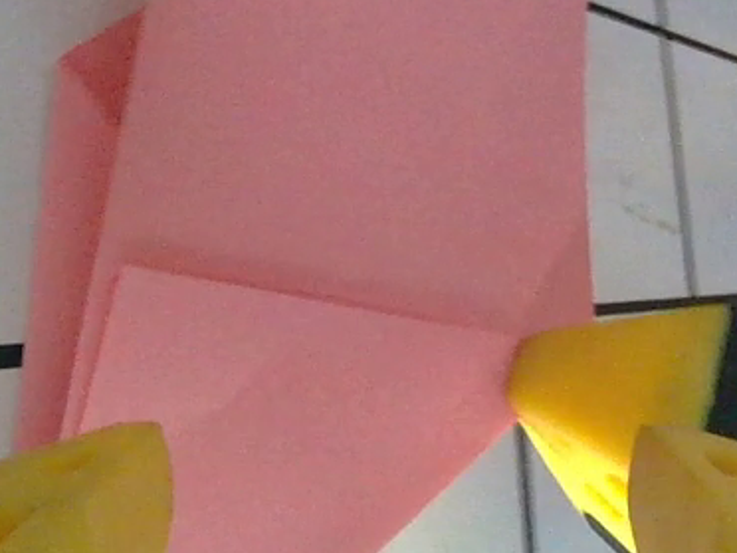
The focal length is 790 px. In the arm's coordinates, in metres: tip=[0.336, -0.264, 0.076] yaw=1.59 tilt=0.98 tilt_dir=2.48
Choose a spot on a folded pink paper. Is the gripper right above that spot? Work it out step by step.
Folded pink paper: at (353, 135)
Going straight down, the gripper lands at: (142, 430)
Offset right in the picture: about 0.039 m
Offset up in the picture: about 0.061 m
Picture right, in the arm's axes = (cos(yaw), sin(yaw)) = (cos(1.59), sin(1.59)) = (-0.019, 1.000)
Picture up, in the arm's axes = (-sin(yaw), cos(yaw)) = (-1.000, -0.019)
Move = offset right * picture right + offset up * picture up = 0.039 * (-0.019, 1.000) + 0.061 * (-1.000, -0.019) = (-0.062, 0.038) m
New position = tip + move = (0.336, -0.264) + (-0.062, 0.038) = (0.274, -0.226) m
Length of the move = sqrt((-0.062)^2 + 0.038^2) = 0.073 m
Lined up (within 0.02 m)? 0.073 >= 0.02, so no
